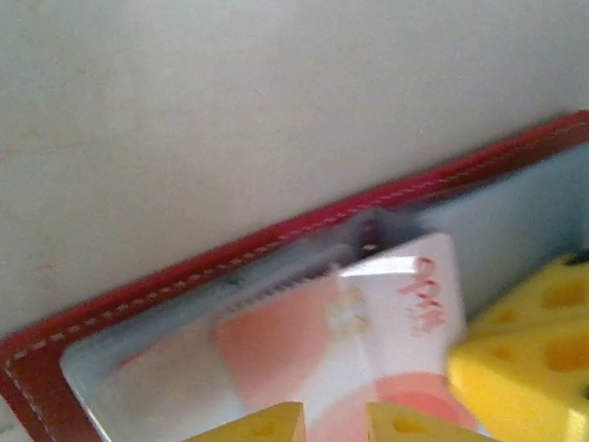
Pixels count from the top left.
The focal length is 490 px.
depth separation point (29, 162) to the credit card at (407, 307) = 2.7 centimetres.
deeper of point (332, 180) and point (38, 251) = Point (332, 180).
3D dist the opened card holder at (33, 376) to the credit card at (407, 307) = 7.8 centimetres.
